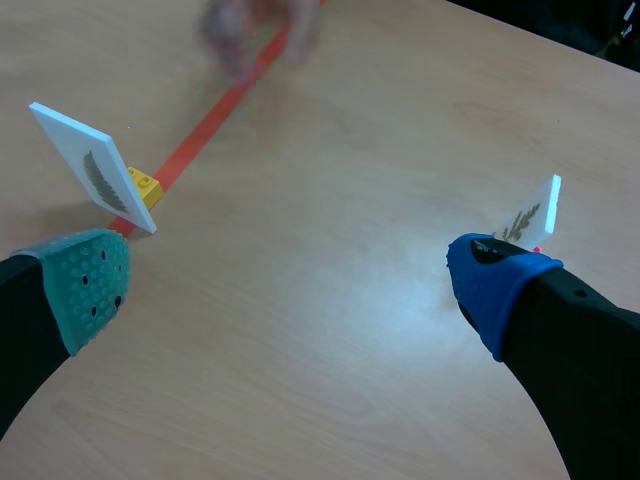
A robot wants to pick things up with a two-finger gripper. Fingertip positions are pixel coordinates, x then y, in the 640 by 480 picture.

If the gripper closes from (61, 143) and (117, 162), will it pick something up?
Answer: No

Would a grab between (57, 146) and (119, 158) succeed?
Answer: No

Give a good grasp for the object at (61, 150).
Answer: [[59, 174], [109, 128]]

